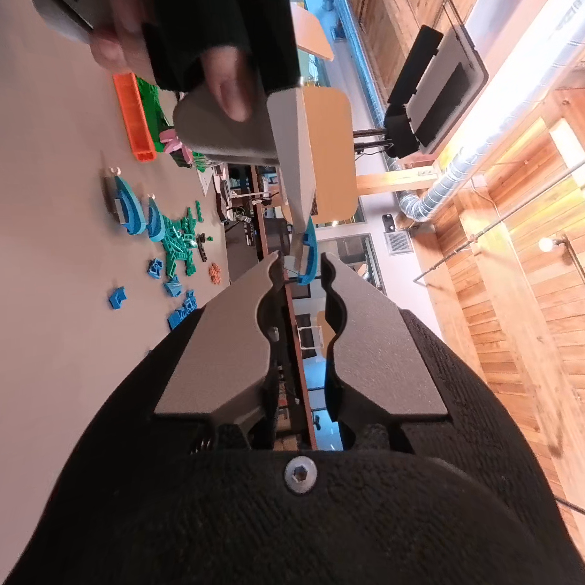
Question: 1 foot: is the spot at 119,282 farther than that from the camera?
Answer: no

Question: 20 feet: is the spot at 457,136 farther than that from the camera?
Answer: no

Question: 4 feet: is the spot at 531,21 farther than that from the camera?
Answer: yes

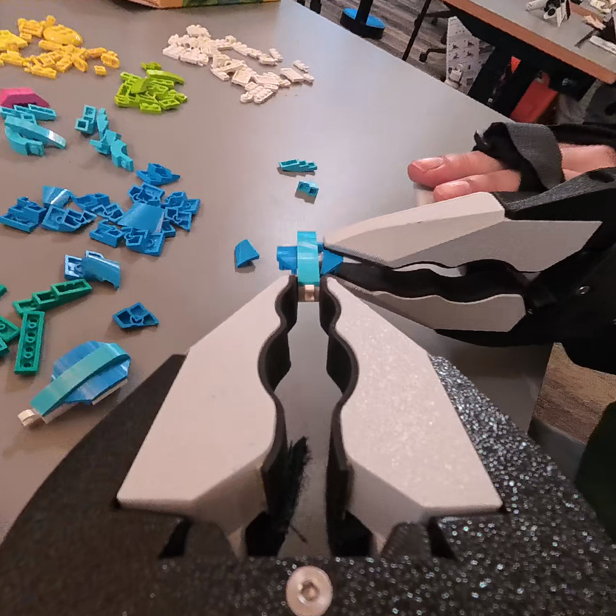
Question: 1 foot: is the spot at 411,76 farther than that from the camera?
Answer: yes

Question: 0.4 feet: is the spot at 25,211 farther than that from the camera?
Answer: yes

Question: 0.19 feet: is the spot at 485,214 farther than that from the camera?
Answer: yes

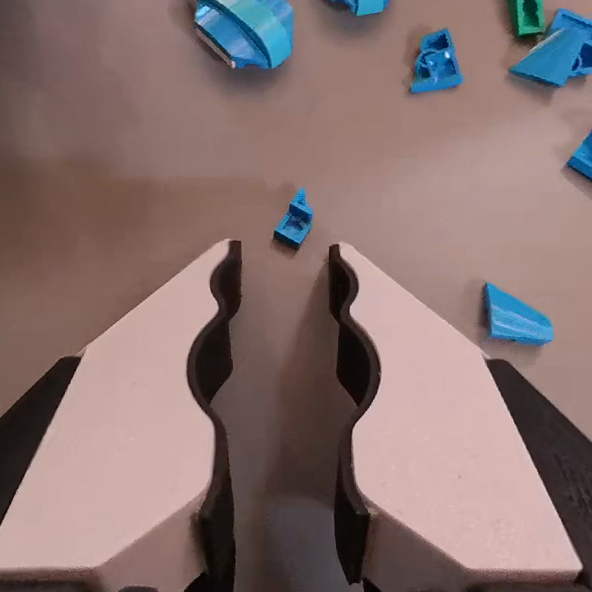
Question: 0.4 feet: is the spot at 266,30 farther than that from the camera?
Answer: yes

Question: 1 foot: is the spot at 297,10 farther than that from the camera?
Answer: no

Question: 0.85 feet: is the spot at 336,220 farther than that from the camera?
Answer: no

